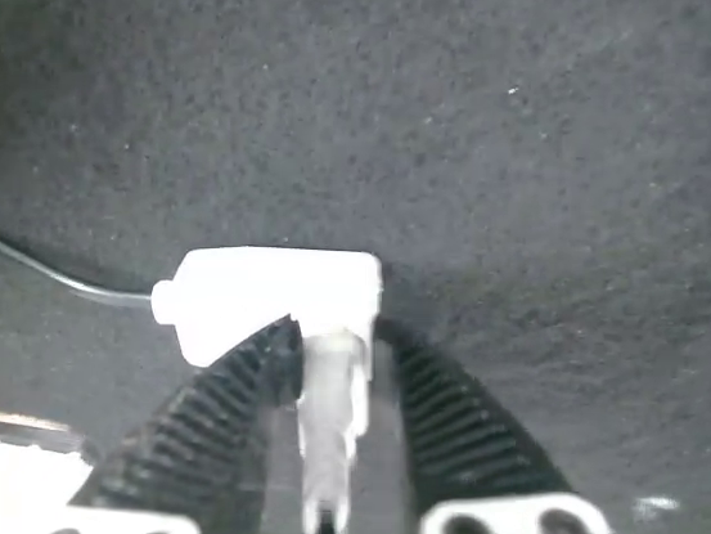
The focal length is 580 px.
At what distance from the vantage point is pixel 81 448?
0.197 meters

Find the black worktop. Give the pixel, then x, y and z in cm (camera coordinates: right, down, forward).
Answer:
(518,111), at (3.4, -3.2, 12.2)

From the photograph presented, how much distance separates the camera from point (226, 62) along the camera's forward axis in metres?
0.122

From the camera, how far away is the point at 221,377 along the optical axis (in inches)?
4.28

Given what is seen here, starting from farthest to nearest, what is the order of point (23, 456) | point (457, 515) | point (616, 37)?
point (23, 456) → point (616, 37) → point (457, 515)

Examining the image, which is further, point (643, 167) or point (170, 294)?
point (170, 294)

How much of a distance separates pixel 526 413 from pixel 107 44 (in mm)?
142

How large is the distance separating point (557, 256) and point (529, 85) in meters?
0.042

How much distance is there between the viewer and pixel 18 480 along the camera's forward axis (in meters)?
0.204

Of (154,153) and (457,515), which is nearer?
(457,515)

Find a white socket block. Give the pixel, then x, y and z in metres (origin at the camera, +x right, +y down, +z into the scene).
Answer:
(277, 295), at (-0.019, 0.007, 0.139)

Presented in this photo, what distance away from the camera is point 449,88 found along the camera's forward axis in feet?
0.395

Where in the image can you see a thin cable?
(43,265)

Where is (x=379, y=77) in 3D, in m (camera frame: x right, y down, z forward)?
(0.005, -0.039, 0.121)

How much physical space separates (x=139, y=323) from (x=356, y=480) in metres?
0.086

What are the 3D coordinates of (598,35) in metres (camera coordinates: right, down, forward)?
(0.046, -0.044, 0.112)

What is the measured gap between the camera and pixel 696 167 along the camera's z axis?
125mm

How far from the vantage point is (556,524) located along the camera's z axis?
78 mm

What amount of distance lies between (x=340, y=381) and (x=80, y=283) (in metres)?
0.081

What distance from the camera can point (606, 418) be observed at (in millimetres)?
165

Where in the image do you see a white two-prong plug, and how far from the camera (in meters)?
(328, 399), 0.125 meters
